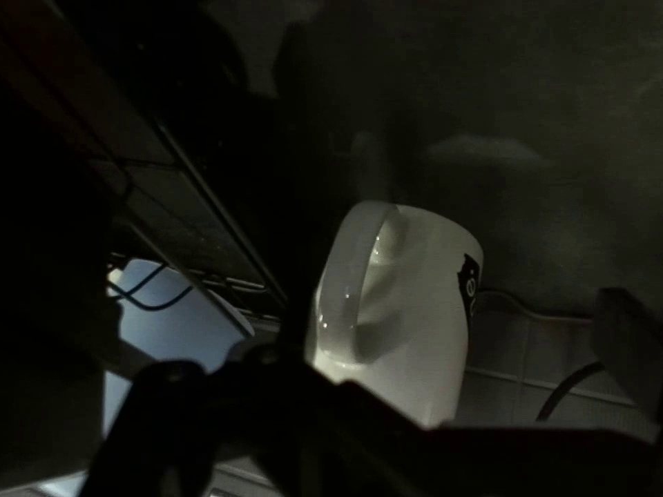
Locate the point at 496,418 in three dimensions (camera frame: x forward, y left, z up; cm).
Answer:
(30.0, -9.9, -10.3)

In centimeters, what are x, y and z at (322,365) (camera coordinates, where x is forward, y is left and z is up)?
(21.6, 0.4, -5.0)

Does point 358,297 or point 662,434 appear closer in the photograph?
point 662,434

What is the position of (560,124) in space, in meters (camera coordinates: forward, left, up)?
(0.187, -0.087, 0.047)

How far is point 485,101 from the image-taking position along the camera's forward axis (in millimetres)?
190

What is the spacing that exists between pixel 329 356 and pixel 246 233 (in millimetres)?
70

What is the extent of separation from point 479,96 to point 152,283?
0.201 metres

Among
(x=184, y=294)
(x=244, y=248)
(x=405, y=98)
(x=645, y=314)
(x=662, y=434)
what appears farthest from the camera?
(x=184, y=294)

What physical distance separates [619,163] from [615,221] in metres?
0.037

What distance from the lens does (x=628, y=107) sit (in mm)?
172

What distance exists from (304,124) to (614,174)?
13.4 centimetres

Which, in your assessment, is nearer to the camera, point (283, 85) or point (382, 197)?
point (283, 85)

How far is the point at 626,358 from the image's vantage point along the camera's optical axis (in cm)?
13.6

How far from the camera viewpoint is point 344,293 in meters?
0.210

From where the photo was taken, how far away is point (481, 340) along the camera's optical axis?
321 mm

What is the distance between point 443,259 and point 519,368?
11.4cm

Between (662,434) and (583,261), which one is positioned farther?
(583,261)

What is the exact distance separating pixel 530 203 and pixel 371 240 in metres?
0.076

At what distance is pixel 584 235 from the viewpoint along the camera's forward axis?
0.769ft

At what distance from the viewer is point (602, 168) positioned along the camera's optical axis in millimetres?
198

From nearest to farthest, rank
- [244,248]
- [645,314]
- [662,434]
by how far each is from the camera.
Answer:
[662,434] < [645,314] < [244,248]

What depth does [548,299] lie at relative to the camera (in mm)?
298

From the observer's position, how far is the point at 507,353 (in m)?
0.313
